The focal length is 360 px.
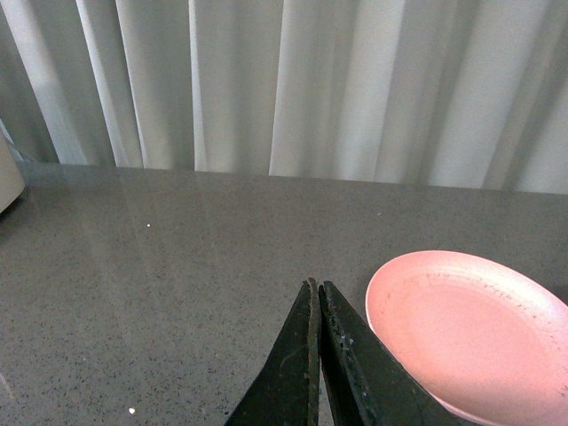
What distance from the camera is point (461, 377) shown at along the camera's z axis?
13.09 inches

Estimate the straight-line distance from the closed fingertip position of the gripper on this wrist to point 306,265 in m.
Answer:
0.378

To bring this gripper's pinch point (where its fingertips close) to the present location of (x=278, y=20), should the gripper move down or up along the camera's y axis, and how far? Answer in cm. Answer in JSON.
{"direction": "up", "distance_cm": 33.9}

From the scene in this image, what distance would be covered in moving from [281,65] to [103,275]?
1.373 feet

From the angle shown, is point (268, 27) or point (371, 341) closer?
point (371, 341)

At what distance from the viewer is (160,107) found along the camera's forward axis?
2.178 ft

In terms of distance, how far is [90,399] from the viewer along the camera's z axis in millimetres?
315

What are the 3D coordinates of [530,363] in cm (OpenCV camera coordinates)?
(24.4, 14.3, 34.6)

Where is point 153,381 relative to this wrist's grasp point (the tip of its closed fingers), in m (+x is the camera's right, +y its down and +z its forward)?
(-0.131, 0.132, 0.229)

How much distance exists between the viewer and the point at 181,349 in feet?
1.187

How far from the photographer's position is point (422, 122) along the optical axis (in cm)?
62.9

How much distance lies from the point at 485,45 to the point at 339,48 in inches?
8.92

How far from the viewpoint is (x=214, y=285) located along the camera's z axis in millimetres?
445

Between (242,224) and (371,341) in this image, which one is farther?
(242,224)

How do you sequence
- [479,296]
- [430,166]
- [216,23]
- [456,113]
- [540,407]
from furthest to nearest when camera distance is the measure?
[430,166] > [456,113] > [216,23] > [479,296] > [540,407]

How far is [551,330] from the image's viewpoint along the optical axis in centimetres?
37.6

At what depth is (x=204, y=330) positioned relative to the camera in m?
0.382

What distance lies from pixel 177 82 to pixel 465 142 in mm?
536

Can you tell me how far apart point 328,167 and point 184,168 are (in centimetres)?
30.7

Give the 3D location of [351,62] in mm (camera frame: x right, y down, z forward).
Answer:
(114, -261, 592)

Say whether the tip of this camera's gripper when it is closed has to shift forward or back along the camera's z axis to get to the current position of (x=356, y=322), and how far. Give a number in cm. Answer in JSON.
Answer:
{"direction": "back", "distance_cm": 2.2}

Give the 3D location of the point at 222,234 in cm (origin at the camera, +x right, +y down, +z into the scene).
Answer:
(-9.3, 2.5, 54.1)

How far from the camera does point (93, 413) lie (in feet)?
1.000

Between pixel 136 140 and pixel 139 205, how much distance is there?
0.558ft

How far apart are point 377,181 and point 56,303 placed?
0.563 meters

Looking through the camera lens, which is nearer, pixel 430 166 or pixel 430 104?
pixel 430 104

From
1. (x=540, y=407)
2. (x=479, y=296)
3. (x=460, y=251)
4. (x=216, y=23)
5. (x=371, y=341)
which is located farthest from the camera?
(x=216, y=23)
